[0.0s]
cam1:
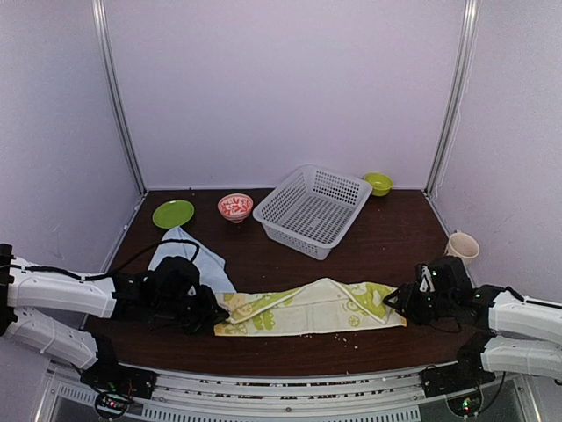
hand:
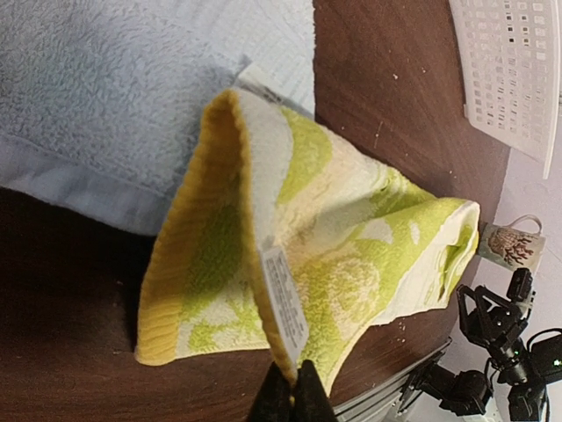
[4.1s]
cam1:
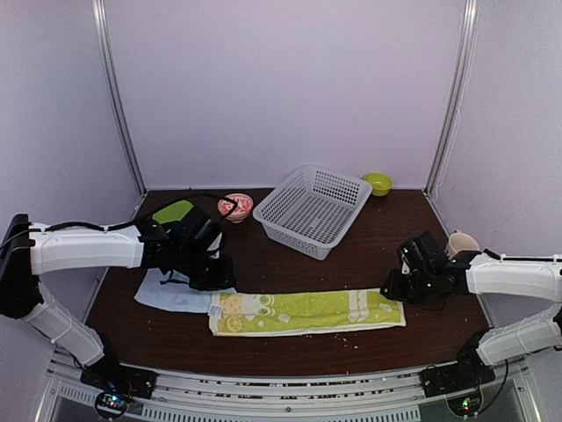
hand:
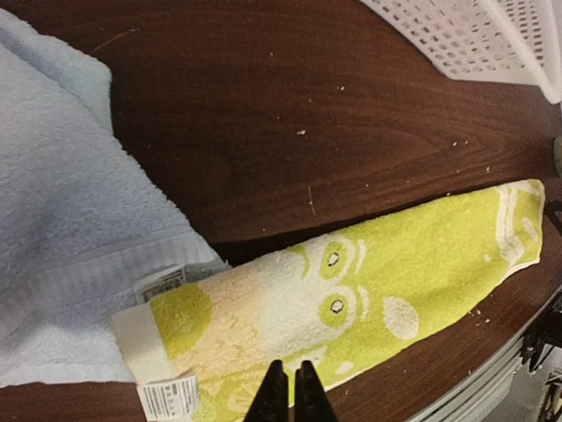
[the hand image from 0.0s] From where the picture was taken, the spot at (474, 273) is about 596 mm away.
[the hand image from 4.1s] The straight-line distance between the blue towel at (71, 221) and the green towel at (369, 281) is 185 mm.
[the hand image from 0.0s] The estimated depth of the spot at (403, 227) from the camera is 155 mm.
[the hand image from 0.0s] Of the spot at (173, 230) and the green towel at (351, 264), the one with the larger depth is the green towel at (351, 264).
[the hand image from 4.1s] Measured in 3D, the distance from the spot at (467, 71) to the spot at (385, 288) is 195 mm.
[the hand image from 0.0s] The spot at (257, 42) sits 83 mm from the camera.
